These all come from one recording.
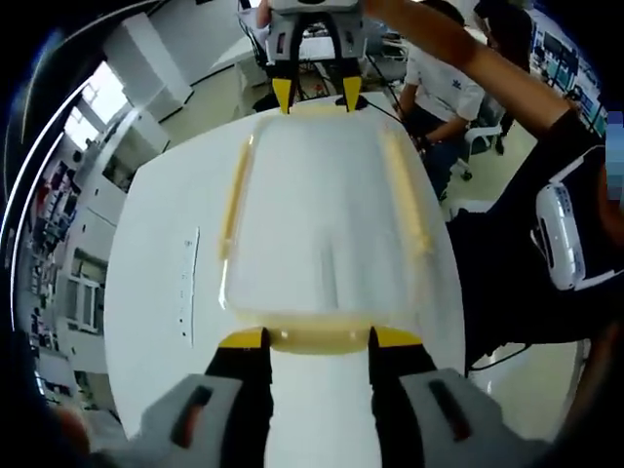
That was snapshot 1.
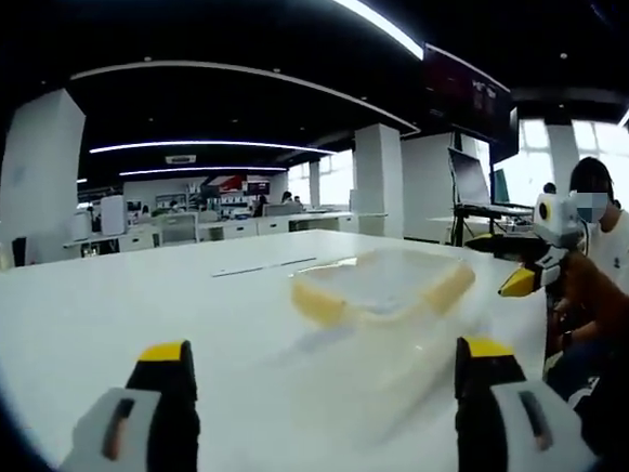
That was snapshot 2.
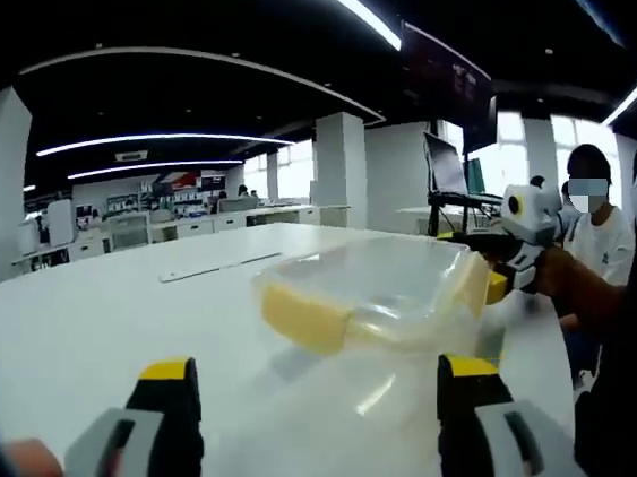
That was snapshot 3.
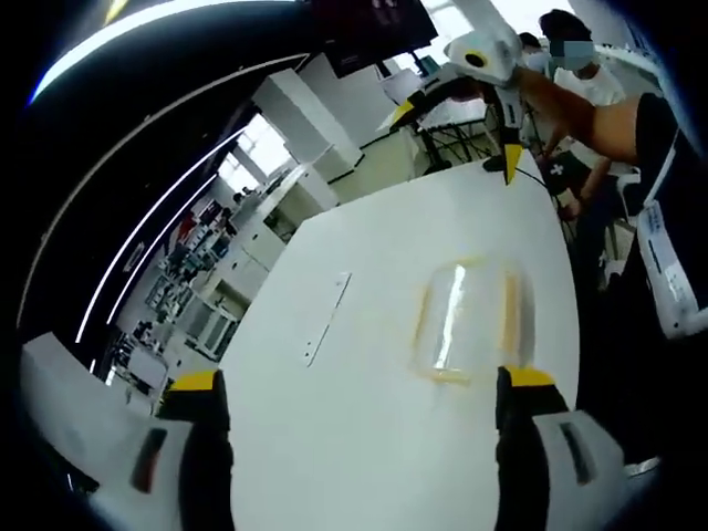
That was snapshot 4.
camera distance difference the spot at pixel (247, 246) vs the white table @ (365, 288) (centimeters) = 169.5
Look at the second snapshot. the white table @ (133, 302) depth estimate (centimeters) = 30.9
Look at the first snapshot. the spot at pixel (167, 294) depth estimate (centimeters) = 41.5
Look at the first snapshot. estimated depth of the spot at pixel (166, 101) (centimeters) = 243.4
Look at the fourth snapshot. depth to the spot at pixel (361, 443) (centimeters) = 33.2
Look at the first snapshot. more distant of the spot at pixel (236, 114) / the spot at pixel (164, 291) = spot at pixel (236, 114)
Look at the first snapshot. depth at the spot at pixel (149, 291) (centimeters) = 43.1
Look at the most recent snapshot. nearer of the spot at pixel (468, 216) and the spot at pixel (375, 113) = spot at pixel (468, 216)
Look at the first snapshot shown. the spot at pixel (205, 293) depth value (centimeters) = 39.8
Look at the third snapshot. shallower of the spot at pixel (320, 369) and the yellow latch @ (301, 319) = yellow latch @ (301, 319)
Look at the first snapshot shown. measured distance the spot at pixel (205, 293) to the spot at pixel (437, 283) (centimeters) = 47.8
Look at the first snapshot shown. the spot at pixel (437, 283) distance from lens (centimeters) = 32.1
